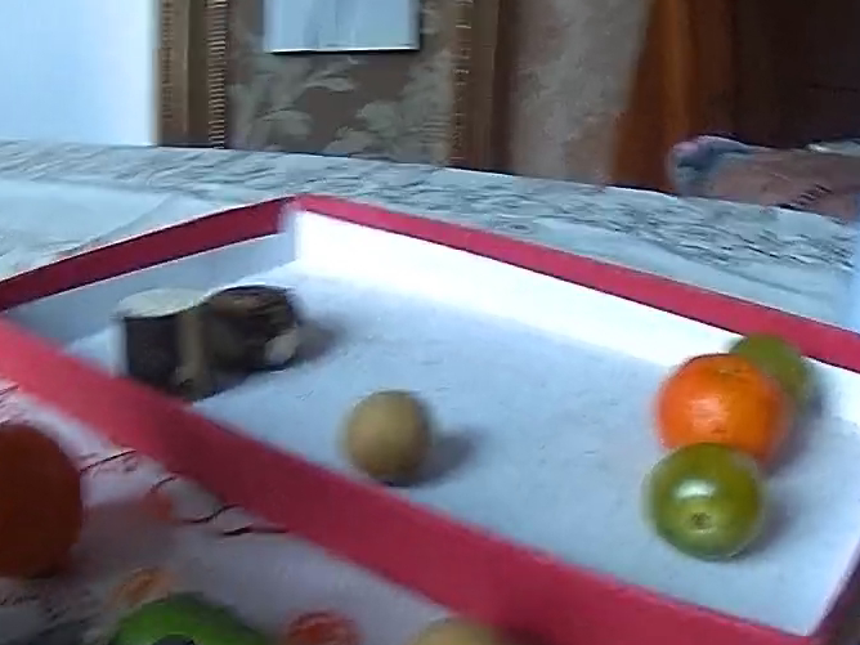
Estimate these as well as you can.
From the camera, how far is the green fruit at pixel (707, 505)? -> Depth: 25.6 cm.
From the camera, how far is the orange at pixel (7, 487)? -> Depth: 21.7 cm.
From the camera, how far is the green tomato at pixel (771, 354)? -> Depth: 33.0 cm.
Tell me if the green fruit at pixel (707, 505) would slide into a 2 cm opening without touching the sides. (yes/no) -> No.
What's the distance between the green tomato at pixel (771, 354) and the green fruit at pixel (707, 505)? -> They're about 9.5 cm apart.
